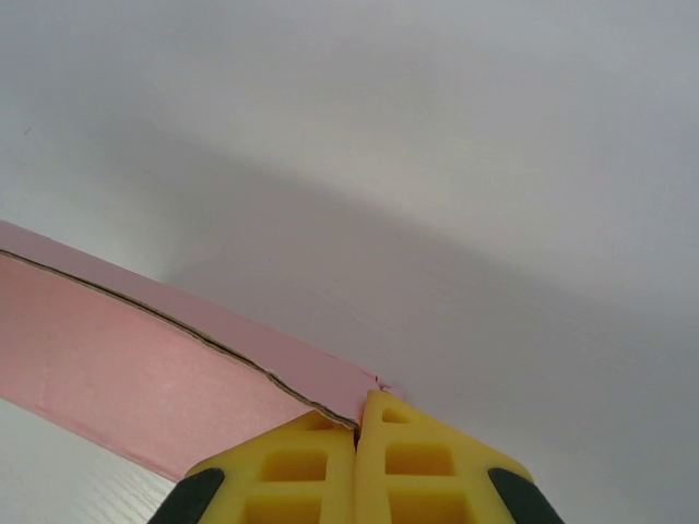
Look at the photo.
Pixel (397, 413) is at a depth of 83mm.
The estimated depth of pixel (534, 259) from the camera is 216mm.
From the viewpoint of this photo, pixel (372, 361) is 211mm away.
Relative to the camera, pixel (384, 295) sits at a depth of 223mm.
Pixel (632, 441) has a depth from the camera of 180mm.
The camera sees pixel (589, 204) at a depth of 221mm.
The camera sees pixel (68, 479) at a depth of 216mm.
